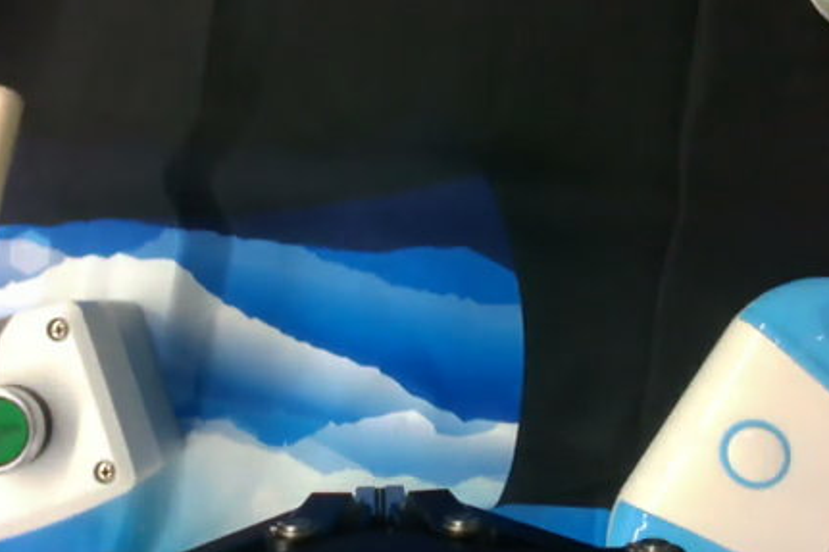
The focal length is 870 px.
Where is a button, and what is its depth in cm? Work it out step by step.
Location: (756, 454)
Endpoints: (722, 454), (789, 454)
Apparent span = 789 - 722 = 67 px
Physical span ≈ 2.5 cm
Depth = focal length * physical span / apparent span = 870 * 2.5 / 67 = 32.5 cm
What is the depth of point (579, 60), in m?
0.38
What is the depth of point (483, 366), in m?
0.38
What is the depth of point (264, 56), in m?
0.38
